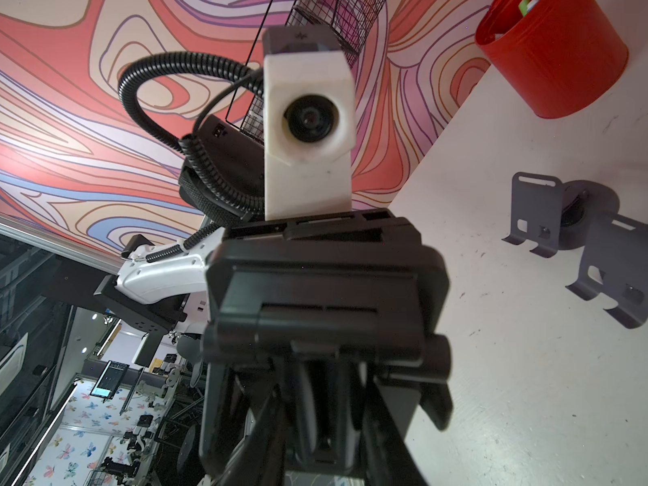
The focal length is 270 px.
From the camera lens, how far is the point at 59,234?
0.70m

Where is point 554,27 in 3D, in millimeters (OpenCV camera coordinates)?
(263, -229, 306)

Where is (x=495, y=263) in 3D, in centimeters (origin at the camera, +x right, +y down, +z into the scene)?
(24.6, 2.7, 38.7)

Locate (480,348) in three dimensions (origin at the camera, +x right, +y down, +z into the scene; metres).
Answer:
(0.207, 0.131, 0.357)

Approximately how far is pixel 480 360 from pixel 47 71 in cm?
89.0

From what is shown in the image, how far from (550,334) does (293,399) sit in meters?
0.34

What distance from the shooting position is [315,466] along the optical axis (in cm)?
8.7

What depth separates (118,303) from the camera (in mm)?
349

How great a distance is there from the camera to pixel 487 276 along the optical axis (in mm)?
389

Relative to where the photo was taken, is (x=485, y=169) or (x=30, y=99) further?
(x=30, y=99)

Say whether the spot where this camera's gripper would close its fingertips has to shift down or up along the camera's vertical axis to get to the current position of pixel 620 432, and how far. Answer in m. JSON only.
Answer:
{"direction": "down", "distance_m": 0.100}

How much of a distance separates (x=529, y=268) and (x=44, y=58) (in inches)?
35.16

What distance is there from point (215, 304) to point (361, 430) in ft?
0.18

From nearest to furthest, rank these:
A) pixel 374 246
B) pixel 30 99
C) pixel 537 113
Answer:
pixel 374 246
pixel 537 113
pixel 30 99

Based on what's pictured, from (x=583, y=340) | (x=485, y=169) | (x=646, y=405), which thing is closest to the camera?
(x=646, y=405)

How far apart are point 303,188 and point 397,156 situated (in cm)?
64.5

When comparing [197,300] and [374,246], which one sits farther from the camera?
[197,300]

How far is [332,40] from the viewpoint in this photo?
0.348ft

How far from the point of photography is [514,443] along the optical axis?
288 millimetres

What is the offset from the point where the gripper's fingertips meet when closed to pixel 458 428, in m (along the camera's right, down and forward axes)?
(0.168, 0.168, 0.247)

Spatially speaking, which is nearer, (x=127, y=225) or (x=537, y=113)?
(x=537, y=113)

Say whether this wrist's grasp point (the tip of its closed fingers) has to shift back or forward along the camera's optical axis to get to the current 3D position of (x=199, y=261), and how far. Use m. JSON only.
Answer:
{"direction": "forward", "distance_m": 0.213}

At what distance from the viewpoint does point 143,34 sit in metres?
0.53

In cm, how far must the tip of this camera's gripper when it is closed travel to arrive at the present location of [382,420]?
2.9

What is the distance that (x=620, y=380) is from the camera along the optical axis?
24.1 cm

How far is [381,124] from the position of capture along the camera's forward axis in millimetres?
662

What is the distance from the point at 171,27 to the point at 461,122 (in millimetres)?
606
